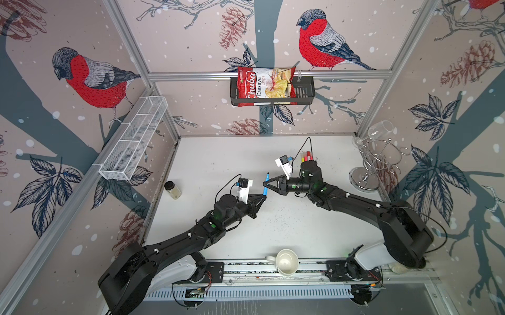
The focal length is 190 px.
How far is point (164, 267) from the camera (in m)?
0.473
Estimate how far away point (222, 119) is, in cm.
117.9
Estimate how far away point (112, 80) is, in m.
0.756
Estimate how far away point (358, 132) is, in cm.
125.2
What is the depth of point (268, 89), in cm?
89.9
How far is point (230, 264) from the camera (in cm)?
77.8
